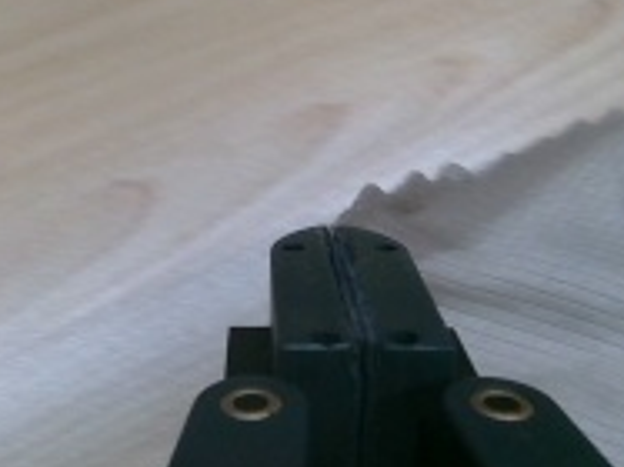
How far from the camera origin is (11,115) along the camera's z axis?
164 mm

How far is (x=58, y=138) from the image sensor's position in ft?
0.534

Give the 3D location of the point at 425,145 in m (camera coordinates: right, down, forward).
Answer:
(0.026, -0.021, 0.174)

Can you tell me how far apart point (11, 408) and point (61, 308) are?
0.072 feet

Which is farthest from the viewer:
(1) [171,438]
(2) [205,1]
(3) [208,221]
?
(2) [205,1]

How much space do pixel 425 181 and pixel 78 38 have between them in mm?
91

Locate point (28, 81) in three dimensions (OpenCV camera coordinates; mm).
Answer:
(-68, -36, 168)

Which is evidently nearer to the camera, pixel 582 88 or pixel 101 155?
pixel 101 155

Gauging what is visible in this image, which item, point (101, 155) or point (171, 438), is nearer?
point (171, 438)

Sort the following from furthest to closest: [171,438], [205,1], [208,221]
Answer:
[205,1]
[208,221]
[171,438]

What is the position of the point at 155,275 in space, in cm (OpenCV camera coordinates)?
(-3.3, 0.9, 15.1)

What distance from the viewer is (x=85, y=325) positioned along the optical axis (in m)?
0.144

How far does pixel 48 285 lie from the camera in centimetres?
14.7

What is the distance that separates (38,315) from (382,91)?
0.315ft

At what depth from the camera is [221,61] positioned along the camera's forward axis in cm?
17.8

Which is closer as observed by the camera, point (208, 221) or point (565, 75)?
point (208, 221)

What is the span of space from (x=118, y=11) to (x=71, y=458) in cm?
11.0

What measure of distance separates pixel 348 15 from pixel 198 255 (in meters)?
0.078

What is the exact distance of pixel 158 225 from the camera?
6.14 inches

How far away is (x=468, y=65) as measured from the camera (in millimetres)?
187

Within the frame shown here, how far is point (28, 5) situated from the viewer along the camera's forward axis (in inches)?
7.03

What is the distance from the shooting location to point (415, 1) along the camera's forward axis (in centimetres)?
19.5

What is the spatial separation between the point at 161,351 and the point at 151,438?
0.057 feet
